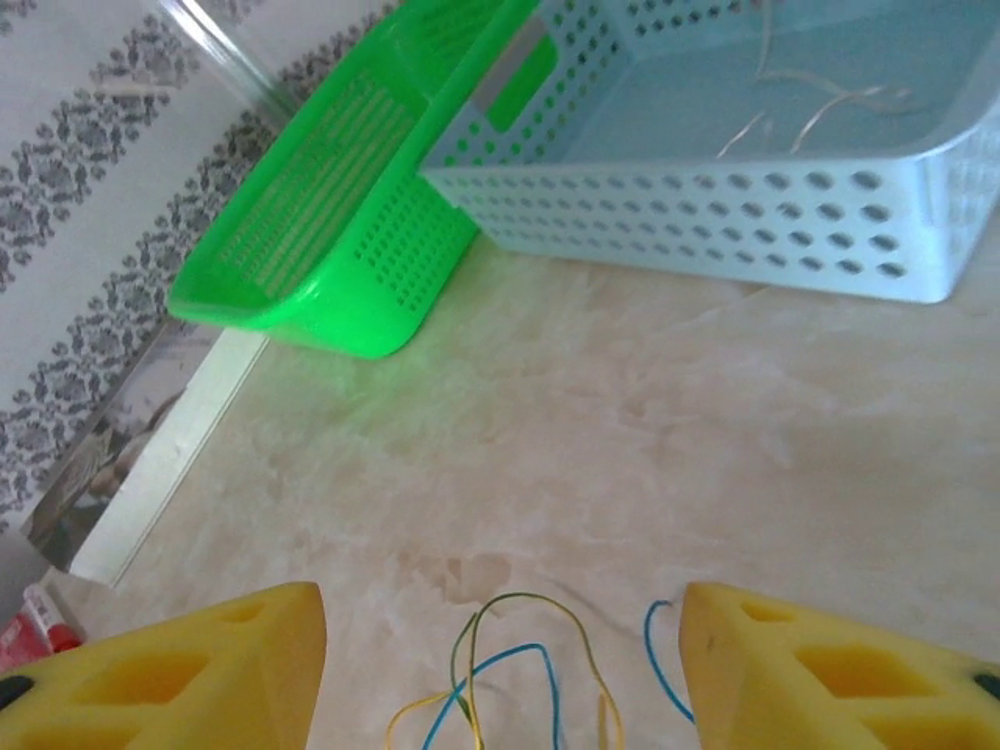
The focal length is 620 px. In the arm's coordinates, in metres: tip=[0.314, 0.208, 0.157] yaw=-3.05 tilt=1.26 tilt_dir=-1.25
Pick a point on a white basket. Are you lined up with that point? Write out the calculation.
White basket: pixel (877, 211)
Going straight down, the gripper lands: below the image
Error right in the image ≈ 0.093 m
Error up in the image ≈ 0.141 m
Image right, in the arm's axes = (cos(yaw), sin(yaw)) = (cos(-3.05), sin(-3.05)) = (-0.996, -0.091)
Image up, in the arm's axes = (-sin(yaw), cos(yaw)) = (0.091, -0.996)
Move = error right × image right + error up × image up = 0.093 × (-0.996, -0.091) + 0.141 × (0.091, -0.996) = (-0.080, -0.149) m
Goal = tip + move = (0.314, 0.208) + (-0.080, -0.149) = (0.234, 0.059) m
Distance to move = √((-0.080)² + (-0.149)²) = 0.169 m
Lined up (within 0.02 m)? 0.169 ≥ 0.02, so no
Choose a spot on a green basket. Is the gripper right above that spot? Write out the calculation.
Green basket: pixel (335, 249)
Going straight down, the gripper lands: below the image
Error right in the image ≈ -0.140 m
Error up in the image ≈ 0.253 m
Image right, in the arm's axes = (cos(yaw), sin(yaw)) = (cos(-3.05), sin(-3.05)) = (-0.996, -0.091)
Image up, in the arm's axes = (-sin(yaw), cos(yaw)) = (0.091, -0.996)
Move = error right × image right + error up × image up = -0.140 × (-0.996, -0.091) + 0.253 × (0.091, -0.996) = (0.162, -0.239) m
Goal = tip + move = (0.314, 0.208) + (0.162, -0.239) = (0.476, -0.031) m
Distance to move = √(0.162² + (-0.239)²) = 0.289 m
Lined up (within 0.02 m)? 0.289 ≥ 0.02, so no
